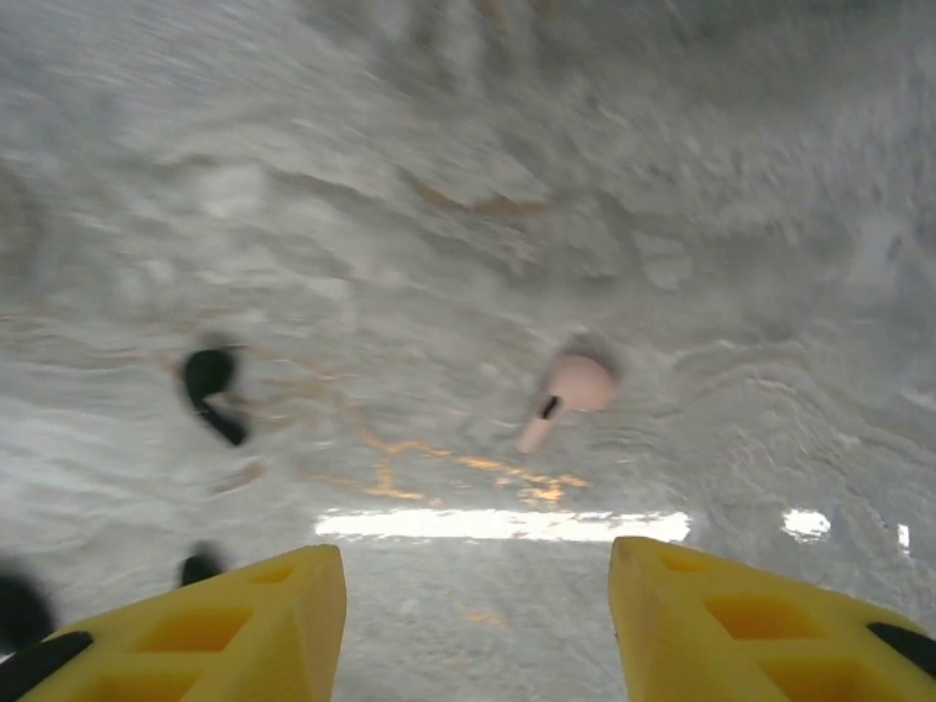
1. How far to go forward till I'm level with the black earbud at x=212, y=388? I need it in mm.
Roughly 86 mm ahead of the tips.
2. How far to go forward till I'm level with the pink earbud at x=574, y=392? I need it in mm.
Roughly 57 mm ahead of the tips.
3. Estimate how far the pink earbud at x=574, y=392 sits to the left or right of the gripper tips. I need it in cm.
Best guess: 2.5 cm to the right.
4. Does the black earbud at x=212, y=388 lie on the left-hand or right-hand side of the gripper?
Left, that's it.
